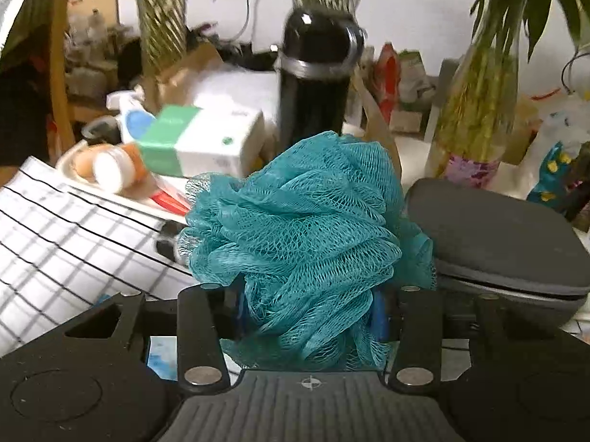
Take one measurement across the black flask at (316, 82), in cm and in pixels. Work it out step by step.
Real span ~ 6.2 cm
Opposite edges: (278, 74), (348, 89)
Span in the image = sqrt((348 - 278)**2 + (89 - 74)**2) = 72 px
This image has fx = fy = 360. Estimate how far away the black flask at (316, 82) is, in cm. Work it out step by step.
Depth = focal length * real span / span in the image = 360 * 6.2 / 72 = 31.0 cm
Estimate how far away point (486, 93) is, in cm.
40.5
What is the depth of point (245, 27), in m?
0.99
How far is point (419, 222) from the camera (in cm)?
32.6
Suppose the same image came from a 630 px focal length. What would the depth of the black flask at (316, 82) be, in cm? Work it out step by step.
Depth = focal length * real span / span in the image = 630 * 6.2 / 72 = 54.2 cm
